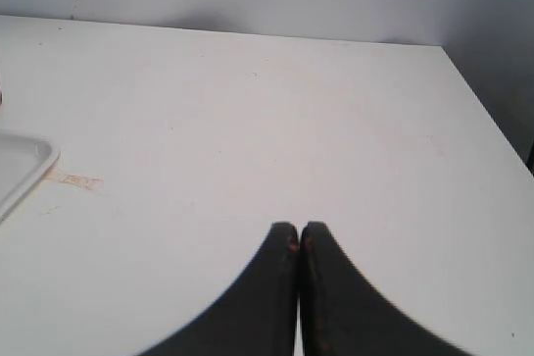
> Measure the gap from the fingertips to the tray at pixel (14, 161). (Unit: m) Just the number.
0.374
